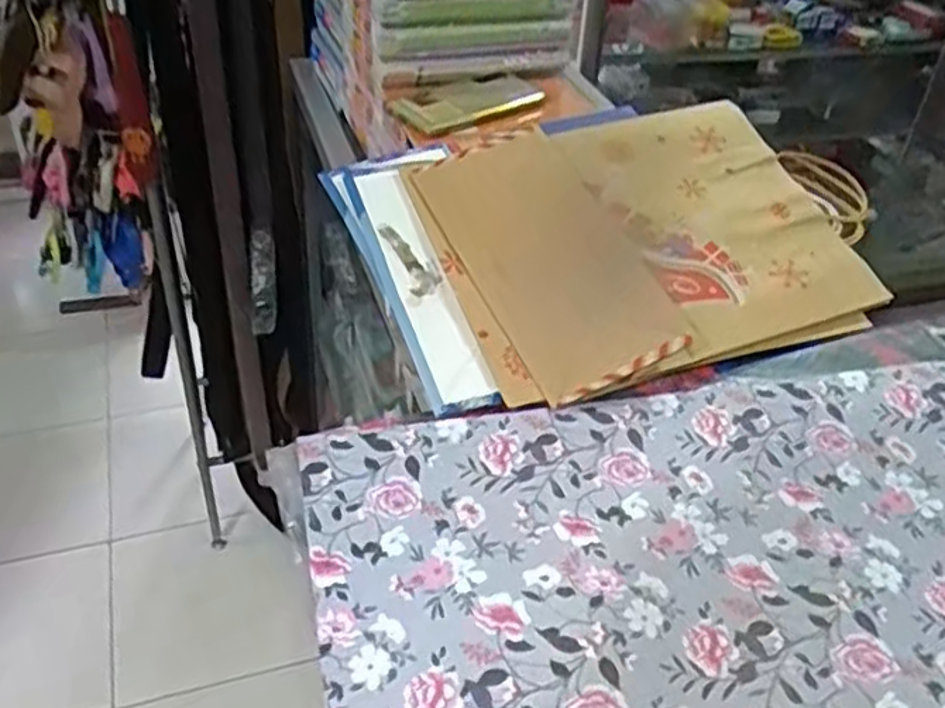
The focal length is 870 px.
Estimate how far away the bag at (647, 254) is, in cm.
71.9
